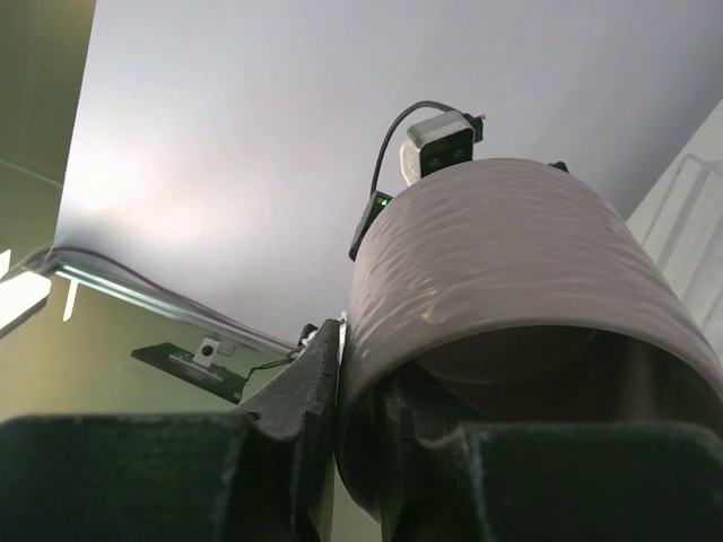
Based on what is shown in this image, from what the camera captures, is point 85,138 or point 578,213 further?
point 85,138

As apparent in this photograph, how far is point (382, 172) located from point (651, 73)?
1.524 ft

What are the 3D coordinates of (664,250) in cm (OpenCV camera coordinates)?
(44.3, -3.1, 64.6)

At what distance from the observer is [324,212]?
2.697 feet

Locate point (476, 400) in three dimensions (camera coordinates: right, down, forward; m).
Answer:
(0.042, 0.049, 0.166)

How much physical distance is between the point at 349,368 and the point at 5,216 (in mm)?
1384

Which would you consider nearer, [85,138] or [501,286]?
[501,286]

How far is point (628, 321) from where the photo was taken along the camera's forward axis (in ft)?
0.276

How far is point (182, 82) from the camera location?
727 mm

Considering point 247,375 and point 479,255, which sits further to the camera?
point 247,375

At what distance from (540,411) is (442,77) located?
67.4 cm

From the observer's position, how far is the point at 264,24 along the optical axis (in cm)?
68.6

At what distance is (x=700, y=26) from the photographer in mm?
680

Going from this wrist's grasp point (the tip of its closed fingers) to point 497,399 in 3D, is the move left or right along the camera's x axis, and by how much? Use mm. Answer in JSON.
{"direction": "right", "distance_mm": 52}

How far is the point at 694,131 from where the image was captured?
0.745m

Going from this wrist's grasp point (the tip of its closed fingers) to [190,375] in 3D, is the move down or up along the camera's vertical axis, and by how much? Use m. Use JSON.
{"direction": "down", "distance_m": 0.193}

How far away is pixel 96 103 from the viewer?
2.439 feet

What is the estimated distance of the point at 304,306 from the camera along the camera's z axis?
0.914 meters

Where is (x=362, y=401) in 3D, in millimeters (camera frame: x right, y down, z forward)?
(-1, 29, 98)

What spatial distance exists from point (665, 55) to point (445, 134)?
64.0 cm

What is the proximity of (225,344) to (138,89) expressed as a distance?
1.673 ft

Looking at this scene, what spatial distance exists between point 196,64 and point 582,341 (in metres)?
0.752

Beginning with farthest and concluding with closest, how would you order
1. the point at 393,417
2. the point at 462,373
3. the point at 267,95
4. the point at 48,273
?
the point at 48,273 > the point at 267,95 > the point at 462,373 > the point at 393,417

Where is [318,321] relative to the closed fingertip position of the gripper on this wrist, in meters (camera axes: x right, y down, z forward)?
(-0.097, 0.089, 0.779)

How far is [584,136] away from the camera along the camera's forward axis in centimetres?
75.4

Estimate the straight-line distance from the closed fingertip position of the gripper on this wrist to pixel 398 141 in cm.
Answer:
66.3

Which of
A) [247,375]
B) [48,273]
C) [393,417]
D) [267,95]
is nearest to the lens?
[393,417]
